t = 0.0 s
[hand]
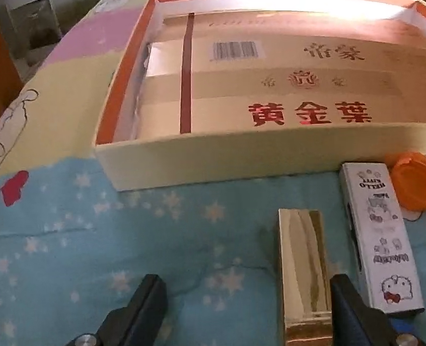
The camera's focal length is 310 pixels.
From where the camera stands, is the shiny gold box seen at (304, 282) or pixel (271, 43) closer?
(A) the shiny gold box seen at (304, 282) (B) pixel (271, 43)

(A) the shiny gold box seen at (304, 282)

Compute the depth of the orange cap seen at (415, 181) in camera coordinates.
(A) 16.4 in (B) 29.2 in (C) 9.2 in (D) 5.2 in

(D) 5.2 in

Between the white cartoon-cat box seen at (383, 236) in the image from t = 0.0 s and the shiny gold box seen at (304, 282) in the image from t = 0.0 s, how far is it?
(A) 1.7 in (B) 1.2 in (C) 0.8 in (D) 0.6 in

(A) 1.7 in

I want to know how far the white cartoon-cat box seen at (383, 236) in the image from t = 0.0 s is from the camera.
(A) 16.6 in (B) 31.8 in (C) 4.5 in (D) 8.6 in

(C) 4.5 in

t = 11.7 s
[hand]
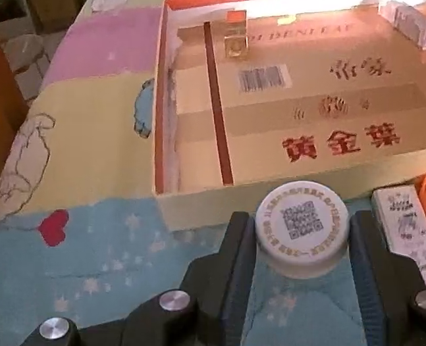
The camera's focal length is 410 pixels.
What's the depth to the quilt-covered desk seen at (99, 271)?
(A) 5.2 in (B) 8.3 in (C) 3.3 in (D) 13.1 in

(B) 8.3 in

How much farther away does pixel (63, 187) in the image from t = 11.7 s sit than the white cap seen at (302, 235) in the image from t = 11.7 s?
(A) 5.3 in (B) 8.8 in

(A) 5.3 in

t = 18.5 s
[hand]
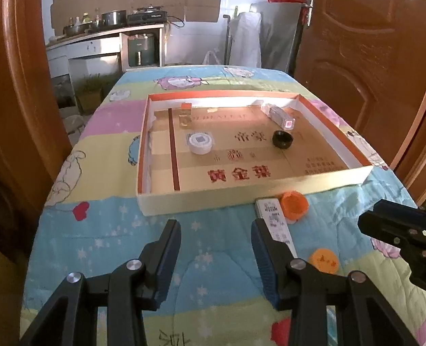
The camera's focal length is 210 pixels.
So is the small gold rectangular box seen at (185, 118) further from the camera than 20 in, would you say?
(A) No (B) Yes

(A) No

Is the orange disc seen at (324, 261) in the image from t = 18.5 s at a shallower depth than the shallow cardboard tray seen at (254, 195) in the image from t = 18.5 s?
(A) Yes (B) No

(A) Yes

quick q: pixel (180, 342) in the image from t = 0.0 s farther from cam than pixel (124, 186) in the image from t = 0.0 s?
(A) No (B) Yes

(A) No

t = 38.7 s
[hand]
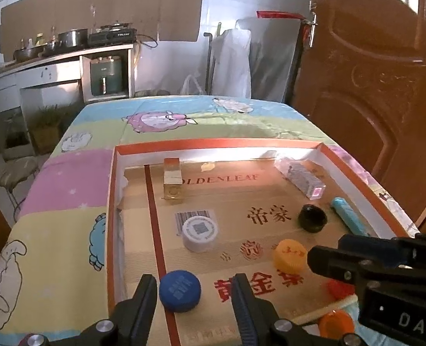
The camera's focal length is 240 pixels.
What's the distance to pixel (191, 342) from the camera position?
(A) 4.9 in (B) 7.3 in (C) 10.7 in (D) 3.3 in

(A) 4.9 in

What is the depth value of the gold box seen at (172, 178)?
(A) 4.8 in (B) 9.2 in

(B) 9.2 in

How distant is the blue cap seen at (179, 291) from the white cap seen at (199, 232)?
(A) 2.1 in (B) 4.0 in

(A) 2.1 in

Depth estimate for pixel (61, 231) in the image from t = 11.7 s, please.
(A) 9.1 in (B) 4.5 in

(A) 9.1 in

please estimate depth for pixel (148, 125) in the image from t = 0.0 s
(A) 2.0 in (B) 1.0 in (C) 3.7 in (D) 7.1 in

(D) 7.1 in

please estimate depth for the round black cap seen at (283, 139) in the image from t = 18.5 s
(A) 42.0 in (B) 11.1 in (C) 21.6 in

(B) 11.1 in

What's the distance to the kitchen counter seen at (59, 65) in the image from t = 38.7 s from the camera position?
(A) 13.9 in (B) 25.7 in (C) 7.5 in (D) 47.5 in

(D) 47.5 in

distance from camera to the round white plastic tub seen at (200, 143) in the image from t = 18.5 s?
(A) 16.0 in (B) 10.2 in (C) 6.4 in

(B) 10.2 in

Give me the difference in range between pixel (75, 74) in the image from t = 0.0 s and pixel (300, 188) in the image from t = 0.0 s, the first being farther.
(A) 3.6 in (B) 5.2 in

(A) 3.6 in

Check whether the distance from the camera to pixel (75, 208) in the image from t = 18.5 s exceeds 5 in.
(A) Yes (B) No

(A) Yes

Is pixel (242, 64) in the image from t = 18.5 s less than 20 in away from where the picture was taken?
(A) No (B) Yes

(A) No

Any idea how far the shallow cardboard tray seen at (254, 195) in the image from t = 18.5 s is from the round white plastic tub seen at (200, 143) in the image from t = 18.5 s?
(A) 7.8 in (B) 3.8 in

(B) 3.8 in

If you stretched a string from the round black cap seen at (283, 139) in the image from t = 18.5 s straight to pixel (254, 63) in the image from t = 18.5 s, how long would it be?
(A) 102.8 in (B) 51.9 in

(B) 51.9 in

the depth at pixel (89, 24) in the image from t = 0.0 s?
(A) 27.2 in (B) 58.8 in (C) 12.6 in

(C) 12.6 in

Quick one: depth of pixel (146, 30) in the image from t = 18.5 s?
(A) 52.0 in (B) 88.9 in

(A) 52.0 in

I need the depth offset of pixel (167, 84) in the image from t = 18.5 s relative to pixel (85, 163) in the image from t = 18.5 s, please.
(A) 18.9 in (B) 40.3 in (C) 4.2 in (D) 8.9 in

(D) 8.9 in

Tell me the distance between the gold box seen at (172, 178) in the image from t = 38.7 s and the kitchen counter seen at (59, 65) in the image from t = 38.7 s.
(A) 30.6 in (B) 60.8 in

(B) 60.8 in

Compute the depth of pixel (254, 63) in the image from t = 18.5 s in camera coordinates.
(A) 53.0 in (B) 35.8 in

(A) 53.0 in

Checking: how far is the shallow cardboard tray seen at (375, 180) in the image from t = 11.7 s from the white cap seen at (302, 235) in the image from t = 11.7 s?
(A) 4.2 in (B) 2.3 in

(A) 4.2 in

